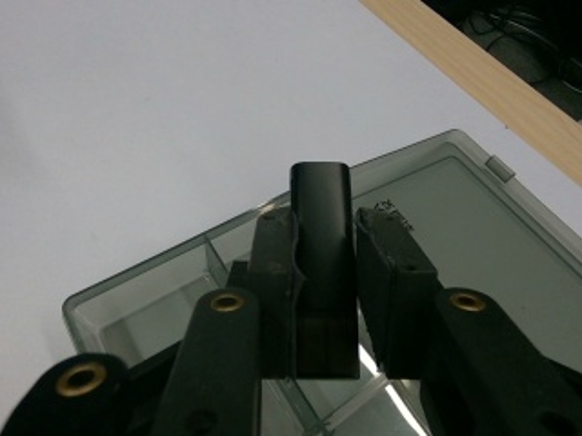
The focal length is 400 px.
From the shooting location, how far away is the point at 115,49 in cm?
30.1

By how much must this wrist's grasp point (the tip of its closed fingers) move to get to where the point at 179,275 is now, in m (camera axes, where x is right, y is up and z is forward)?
(-0.065, -0.022, 0.084)

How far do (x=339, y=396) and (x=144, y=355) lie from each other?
0.315 ft

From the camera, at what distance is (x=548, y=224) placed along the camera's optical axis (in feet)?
0.83

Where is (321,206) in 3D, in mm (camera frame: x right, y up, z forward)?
(7, 3, 94)

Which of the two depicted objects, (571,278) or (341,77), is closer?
(571,278)

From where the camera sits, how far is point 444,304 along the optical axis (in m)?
0.07

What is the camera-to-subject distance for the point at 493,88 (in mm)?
345

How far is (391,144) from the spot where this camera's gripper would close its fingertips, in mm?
193

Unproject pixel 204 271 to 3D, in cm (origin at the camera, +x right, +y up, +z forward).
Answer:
(-4.6, -2.8, 21.1)

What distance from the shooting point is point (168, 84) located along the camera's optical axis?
0.948 feet

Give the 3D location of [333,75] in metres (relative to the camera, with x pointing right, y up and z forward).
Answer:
(0.034, 0.115, 0.317)

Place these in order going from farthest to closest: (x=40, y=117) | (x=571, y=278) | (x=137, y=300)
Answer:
(x=40, y=117) → (x=571, y=278) → (x=137, y=300)

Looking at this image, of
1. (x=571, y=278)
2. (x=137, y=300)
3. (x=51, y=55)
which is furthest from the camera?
(x=51, y=55)

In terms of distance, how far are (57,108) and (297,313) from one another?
25.8cm

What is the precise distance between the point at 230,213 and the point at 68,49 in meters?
0.19

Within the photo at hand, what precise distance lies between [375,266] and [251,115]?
0.23 meters

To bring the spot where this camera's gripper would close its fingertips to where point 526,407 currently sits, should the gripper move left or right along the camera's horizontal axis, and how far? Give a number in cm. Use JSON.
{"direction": "right", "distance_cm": 1.9}

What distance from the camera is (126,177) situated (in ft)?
0.80

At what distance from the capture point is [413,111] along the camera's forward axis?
306 millimetres

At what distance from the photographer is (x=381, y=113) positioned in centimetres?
30.1

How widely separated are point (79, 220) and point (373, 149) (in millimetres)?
194

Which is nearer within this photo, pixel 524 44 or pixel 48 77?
pixel 48 77

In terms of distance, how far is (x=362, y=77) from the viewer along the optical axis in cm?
32.0

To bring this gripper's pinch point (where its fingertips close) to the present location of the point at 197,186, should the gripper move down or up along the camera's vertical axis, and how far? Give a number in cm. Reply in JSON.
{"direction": "up", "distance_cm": 2.6}

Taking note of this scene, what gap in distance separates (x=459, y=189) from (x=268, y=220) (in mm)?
199

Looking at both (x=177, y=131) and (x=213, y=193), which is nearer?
(x=213, y=193)
